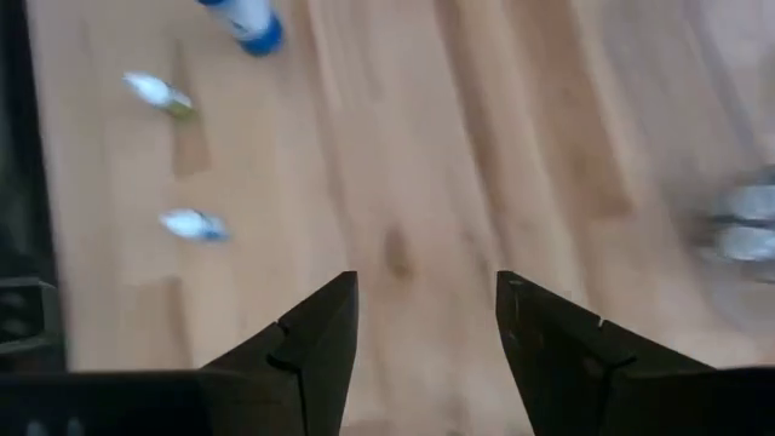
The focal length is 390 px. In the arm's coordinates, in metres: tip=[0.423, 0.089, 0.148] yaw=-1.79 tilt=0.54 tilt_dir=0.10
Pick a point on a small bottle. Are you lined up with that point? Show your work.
Small bottle: at (149, 86)
Going straight down, the gripper lands at: (453, 282)
Error right in the image: about -0.193 m
Error up in the image: about 0.125 m
Image right, in the arm's axes = (cos(yaw), sin(yaw)) = (cos(-1.79), sin(-1.79)) = (-0.217, -0.976)
Image up, in the arm's axes = (-sin(yaw), cos(yaw)) = (0.976, -0.217)
Move = error right * image right + error up * image up = -0.193 * (-0.217, -0.976) + 0.125 * (0.976, -0.217) = (0.164, 0.161) m
Target = tip + move = (0.423, 0.089) + (0.164, 0.161) = (0.587, 0.250) m
Distance to move = sqrt(0.164^2 + 0.161^2) = 0.230 m
Lined up (within 0.02 m)? 0.230 >= 0.02, so no
